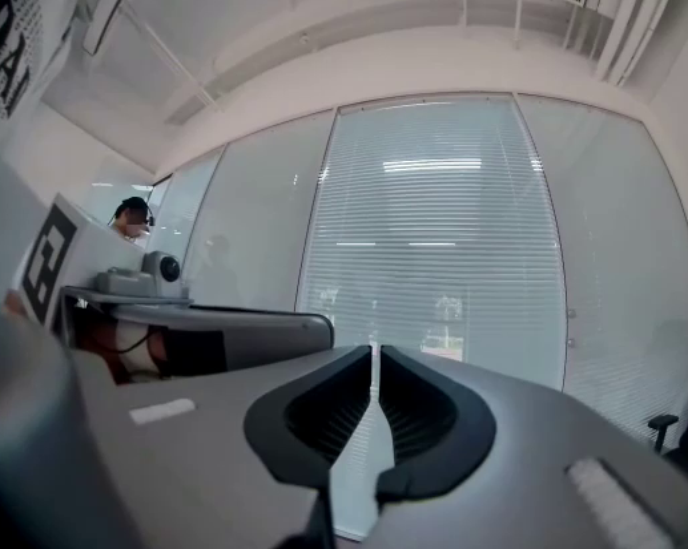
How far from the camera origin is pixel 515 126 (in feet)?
2.079

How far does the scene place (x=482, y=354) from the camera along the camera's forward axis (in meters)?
0.614

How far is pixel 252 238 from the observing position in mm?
1108

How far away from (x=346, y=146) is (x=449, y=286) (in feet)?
2.944

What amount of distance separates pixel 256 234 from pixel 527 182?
1403 mm

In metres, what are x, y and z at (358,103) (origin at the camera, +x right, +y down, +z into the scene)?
(0.060, -1.089, 1.011)

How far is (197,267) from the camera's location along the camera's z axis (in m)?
1.285

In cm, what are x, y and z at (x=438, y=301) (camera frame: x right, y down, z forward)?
(34.9, 10.7, 70.3)

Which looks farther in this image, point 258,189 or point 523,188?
point 258,189

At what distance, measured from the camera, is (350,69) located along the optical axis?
3.659 feet

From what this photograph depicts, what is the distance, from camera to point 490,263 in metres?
0.646

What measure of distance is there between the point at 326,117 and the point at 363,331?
1.289 m

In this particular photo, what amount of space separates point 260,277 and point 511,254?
1157mm

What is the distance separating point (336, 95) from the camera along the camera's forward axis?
110.0cm

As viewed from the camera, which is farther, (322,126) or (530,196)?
(322,126)

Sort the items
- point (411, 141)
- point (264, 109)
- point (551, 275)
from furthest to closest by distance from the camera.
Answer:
point (264, 109)
point (411, 141)
point (551, 275)

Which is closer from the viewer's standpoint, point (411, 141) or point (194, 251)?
point (411, 141)

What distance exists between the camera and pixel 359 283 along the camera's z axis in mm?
827

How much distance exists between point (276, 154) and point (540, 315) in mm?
1657

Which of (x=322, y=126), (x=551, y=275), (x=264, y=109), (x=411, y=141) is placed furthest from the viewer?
(x=264, y=109)

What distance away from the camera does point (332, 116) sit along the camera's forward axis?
1067 mm

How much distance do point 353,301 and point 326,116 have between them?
3.856 ft

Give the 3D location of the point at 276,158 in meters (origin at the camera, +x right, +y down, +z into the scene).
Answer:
(-0.465, -0.738, 1.172)
